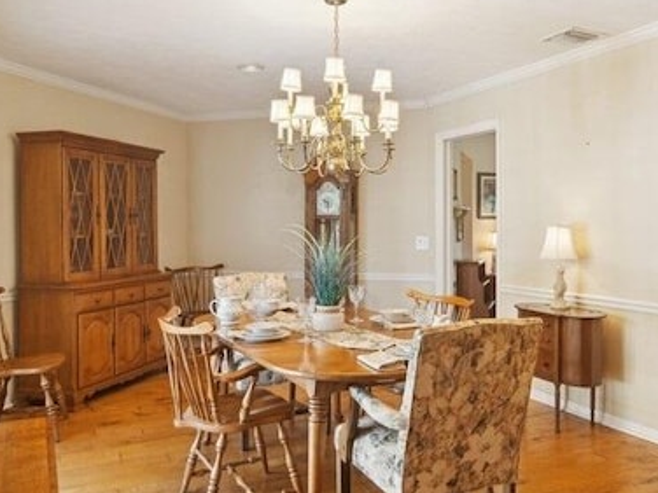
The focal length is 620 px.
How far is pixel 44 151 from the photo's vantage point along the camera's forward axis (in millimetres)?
4572

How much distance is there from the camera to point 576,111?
13.7 ft

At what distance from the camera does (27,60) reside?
4509mm

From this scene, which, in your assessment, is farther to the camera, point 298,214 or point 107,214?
point 298,214

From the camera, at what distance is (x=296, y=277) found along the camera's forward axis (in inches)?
252

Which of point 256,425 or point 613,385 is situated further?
point 613,385

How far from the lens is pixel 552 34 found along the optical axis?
375cm

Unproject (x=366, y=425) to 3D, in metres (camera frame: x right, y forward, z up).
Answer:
(0.16, 2.54, -0.74)

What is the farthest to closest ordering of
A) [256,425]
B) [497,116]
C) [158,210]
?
[158,210], [497,116], [256,425]

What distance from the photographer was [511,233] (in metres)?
4.86

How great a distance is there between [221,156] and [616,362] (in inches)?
169

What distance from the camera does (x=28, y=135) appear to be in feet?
15.0

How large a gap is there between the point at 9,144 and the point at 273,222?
255cm

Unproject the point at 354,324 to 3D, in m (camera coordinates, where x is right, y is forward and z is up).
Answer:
(0.14, 3.29, -0.41)

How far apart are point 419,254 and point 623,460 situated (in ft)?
9.35

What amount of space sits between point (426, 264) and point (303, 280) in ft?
4.23

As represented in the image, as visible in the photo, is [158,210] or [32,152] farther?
[158,210]

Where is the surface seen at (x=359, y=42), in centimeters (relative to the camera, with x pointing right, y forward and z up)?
(20, 399, 132)

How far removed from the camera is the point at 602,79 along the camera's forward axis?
397 centimetres

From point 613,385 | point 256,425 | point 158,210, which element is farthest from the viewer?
point 158,210

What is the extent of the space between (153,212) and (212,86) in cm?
123

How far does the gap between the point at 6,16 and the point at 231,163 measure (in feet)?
9.94

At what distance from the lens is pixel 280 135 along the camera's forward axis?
3.48m
